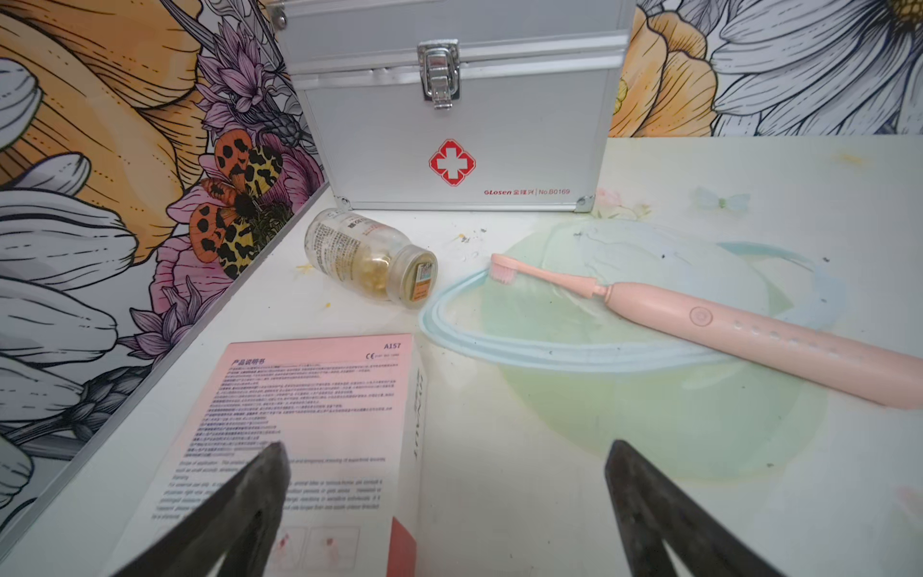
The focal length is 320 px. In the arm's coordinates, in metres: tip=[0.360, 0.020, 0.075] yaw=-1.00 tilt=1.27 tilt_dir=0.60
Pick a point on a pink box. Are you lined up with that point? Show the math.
Pink box: pixel (309, 425)
Where the gripper would land if lowered vertically: (468, 520)
Offset right in the image ≈ -0.061 m
Offset up in the image ≈ 0.024 m
Image right, in the arm's axes = (cos(yaw), sin(yaw)) = (cos(-1.00), sin(-1.00)) = (0.540, -0.841)
Image up, in the arm's axes = (-sin(yaw), cos(yaw)) = (0.841, 0.540)
Move = offset right · image right + offset up · image up = -0.061 · (0.540, -0.841) + 0.024 · (0.841, 0.540) = (-0.013, 0.064) m
New position = tip + move = (0.360, 0.020) + (-0.013, 0.064) = (0.347, 0.084) m
Length of the move = √((-0.013)² + 0.064²) = 0.065 m
Lined up (within 0.02 m)? 0.065 ≥ 0.02, so no
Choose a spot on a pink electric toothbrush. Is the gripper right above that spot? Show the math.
Pink electric toothbrush: pixel (749, 339)
Where the gripper would land if lowered vertically: (468, 520)
Offset right in the image ≈ 0.152 m
Offset up in the image ≈ 0.068 m
Image right, in the arm's axes = (cos(yaw), sin(yaw)) = (cos(-1.00), sin(-1.00)) = (0.540, -0.841)
Image up, in the arm's axes = (-sin(yaw), cos(yaw)) = (0.841, 0.540)
Move = offset right · image right + offset up · image up = 0.152 · (0.540, -0.841) + 0.068 · (0.841, 0.540) = (0.139, -0.091) m
New position = tip + move = (0.360, 0.020) + (0.139, -0.091) = (0.499, -0.071) m
Length of the move = √(0.139² + (-0.091)²) = 0.166 m
Lined up (within 0.02 m)? 0.166 ≥ 0.02, so no
